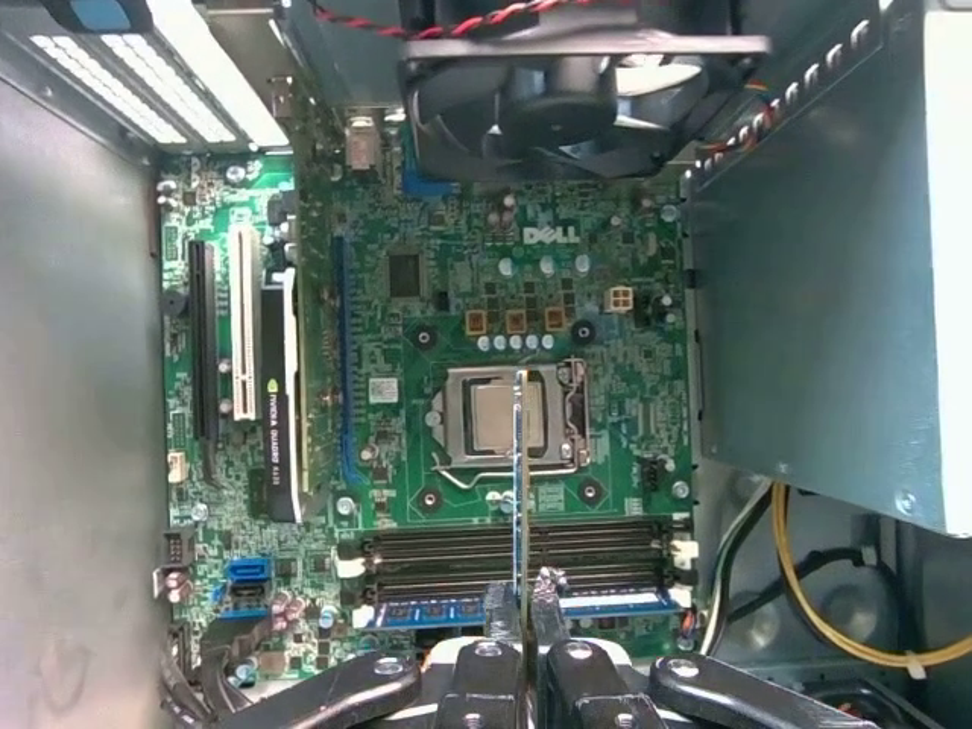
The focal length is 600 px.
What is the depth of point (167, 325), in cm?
27.6
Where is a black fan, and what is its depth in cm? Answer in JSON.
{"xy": [514, 107], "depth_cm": 17.8}
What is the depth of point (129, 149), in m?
0.26
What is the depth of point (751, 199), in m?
0.24
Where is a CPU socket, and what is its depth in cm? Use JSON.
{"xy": [471, 418], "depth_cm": 27.8}
